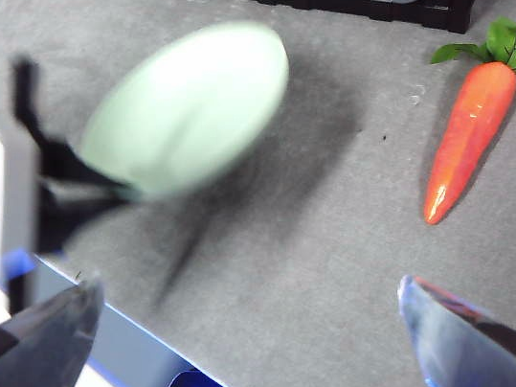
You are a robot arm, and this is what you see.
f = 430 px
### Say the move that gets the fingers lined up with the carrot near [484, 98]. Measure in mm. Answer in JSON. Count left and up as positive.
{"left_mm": -179, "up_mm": 27}

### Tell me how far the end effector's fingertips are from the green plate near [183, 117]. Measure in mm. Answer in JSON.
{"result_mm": 314}

